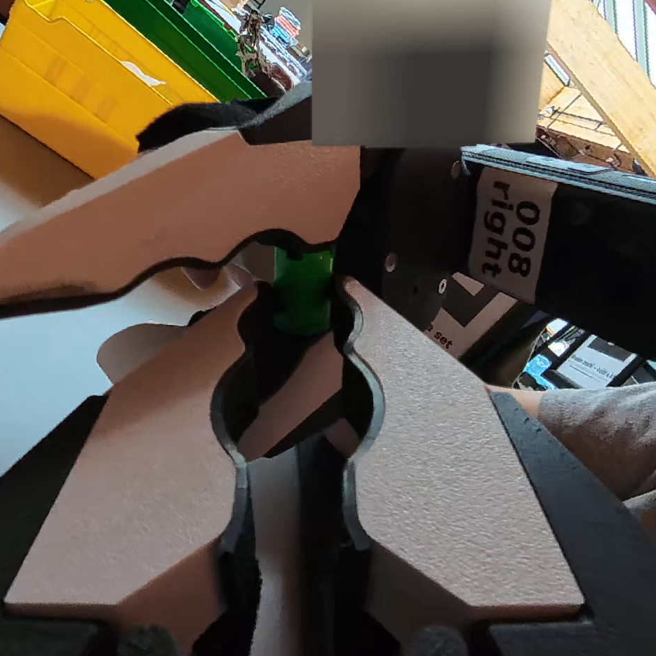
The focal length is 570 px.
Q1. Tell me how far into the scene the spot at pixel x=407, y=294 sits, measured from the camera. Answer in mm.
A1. 181

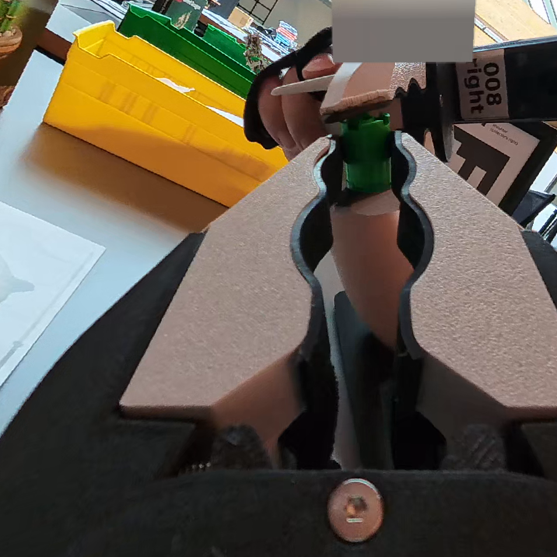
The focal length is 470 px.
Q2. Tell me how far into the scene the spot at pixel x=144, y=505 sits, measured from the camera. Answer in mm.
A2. 61

